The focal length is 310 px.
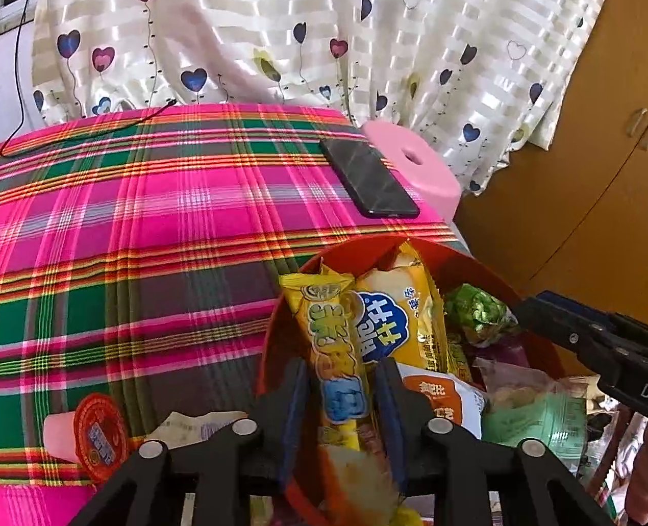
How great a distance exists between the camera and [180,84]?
458 millimetres

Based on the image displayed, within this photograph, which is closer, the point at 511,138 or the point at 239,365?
the point at 239,365

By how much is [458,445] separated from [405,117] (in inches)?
30.11

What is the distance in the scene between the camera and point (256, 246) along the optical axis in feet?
0.831

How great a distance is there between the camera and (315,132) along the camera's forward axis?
0.444 meters

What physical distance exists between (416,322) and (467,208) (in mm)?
965

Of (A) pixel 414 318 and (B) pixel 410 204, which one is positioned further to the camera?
(B) pixel 410 204

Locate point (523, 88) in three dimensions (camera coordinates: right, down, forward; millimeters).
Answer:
(500, -463, 592)

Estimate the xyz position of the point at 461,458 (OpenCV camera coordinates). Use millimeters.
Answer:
(32, 45, 57)

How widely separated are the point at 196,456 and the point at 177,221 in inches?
8.94

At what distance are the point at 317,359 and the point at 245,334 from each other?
0.092 m

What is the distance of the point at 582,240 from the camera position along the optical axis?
64.3 centimetres

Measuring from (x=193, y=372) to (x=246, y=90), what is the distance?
1.604ft

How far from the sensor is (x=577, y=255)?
2.176ft

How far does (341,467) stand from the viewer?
0.090m

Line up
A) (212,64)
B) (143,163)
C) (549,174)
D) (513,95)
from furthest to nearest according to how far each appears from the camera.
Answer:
(549,174), (513,95), (212,64), (143,163)

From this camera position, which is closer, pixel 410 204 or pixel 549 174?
pixel 410 204

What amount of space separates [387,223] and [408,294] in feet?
0.562

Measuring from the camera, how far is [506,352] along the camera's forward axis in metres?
0.191

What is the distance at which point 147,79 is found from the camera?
44.4 cm

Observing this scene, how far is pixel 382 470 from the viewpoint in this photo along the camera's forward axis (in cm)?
9.1

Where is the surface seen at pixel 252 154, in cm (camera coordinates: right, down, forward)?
(-8.6, -13.1, 35.4)

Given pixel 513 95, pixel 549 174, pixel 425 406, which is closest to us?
pixel 425 406
